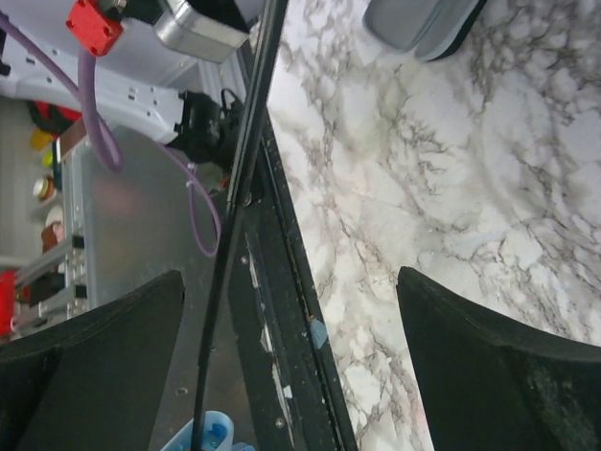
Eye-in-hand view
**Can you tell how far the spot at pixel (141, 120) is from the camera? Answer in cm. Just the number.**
48.5

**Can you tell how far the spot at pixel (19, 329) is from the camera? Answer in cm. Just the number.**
89.9

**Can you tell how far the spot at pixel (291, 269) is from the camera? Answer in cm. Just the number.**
55.9

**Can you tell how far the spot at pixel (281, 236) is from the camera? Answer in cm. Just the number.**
57.9

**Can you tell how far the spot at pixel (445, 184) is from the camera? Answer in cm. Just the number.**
46.1

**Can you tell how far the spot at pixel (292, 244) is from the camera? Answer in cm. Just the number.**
56.7

